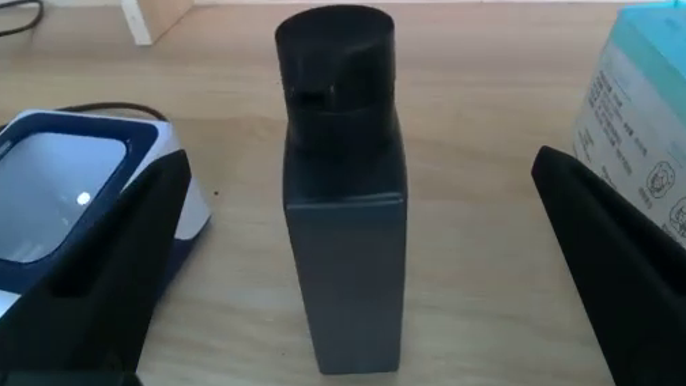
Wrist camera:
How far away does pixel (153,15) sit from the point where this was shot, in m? 0.389 m
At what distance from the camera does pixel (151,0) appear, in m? 0.390 m
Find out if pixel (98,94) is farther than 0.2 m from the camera Yes
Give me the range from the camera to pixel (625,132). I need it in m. 0.184 m
